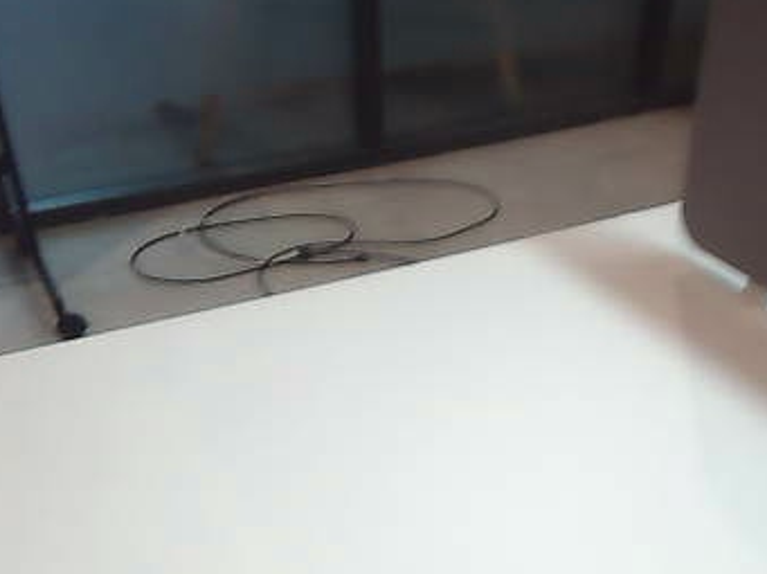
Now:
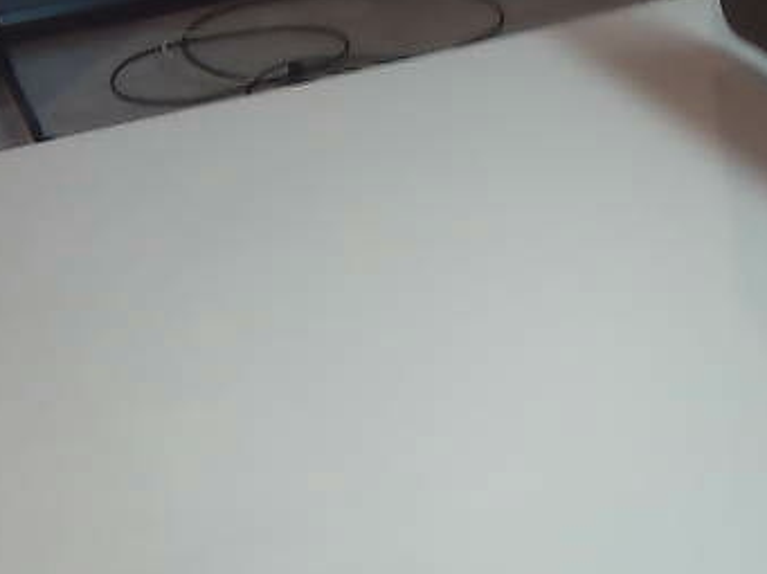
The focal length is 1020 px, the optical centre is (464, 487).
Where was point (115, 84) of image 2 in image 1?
[135, 264]
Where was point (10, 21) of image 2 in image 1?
[38, 208]
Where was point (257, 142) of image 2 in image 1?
[269, 340]
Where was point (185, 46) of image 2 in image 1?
[203, 231]
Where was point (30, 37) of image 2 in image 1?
[56, 222]
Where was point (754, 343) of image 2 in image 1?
[715, 523]
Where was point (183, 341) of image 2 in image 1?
[197, 521]
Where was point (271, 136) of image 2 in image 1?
[281, 334]
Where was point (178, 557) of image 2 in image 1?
out of view
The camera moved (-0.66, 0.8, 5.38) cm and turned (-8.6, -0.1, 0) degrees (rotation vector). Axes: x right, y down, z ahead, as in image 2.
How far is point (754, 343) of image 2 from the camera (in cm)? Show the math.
In image 1: (715, 523)
Lens distortion: small
Corrected for the turn = (715, 523) rotated by (8.6, 0.1, 0) degrees = (718, 369)
Parallax in x = 718 - 754 = -36 px
Pixels from centre = 718 - 464 = 254 px
Depth = (focal length * move right - pixels from centre * move ahead) / parallax = (1020 * (-0.66) - 254 * 5.38) / (-36) = (-673.2 - 1366.52) / (-36) = -2039.72 / (-36) = 56.7 cm
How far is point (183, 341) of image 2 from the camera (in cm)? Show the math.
In image 1: (197, 521)
Lens distortion: small
Corrected for the turn = (197, 521) rotated by (8.6, 0.1, 0) degrees = (197, 367)
Parallax in y = 367 - 341 = 26 px
Pixels from centre = 367 - 487 = -120 px
Depth = (focal length * move down - pixels from centre * move ahead) / parallax = (1020 * 0.8 - (-120) * 5.38) / 26 = (816 - (-645.6)) / 26 = 1461.6 / 26 = 56.2 cm
